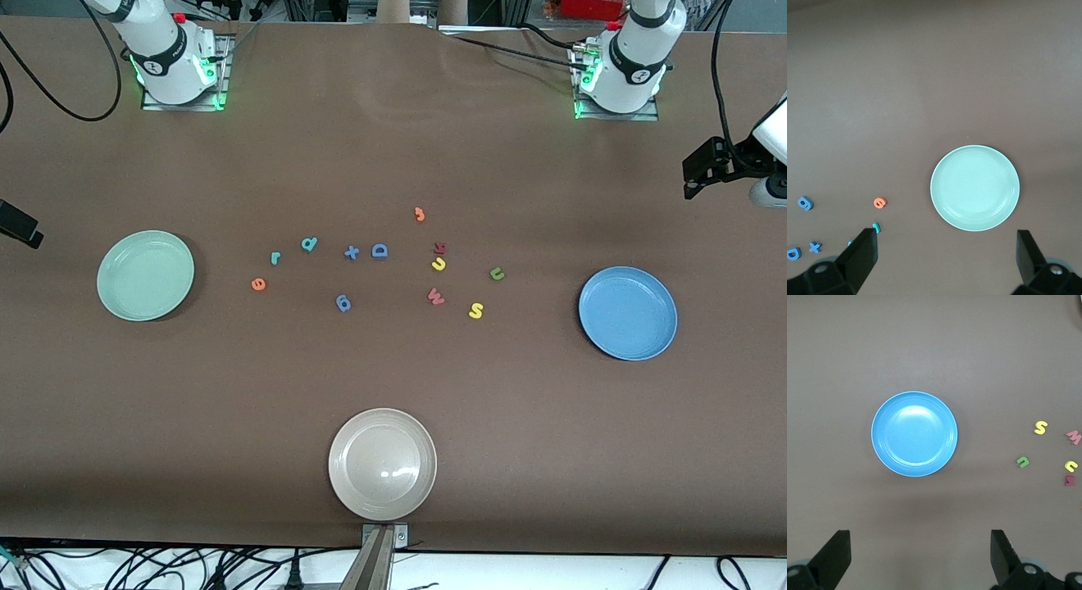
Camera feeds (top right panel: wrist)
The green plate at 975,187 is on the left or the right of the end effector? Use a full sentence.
To center on the green plate at 975,187, the arm must translate right.
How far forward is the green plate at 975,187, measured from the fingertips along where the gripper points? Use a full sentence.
In the pointing direction, the distance still to close between the jaws and the green plate at 975,187 is 379 mm.
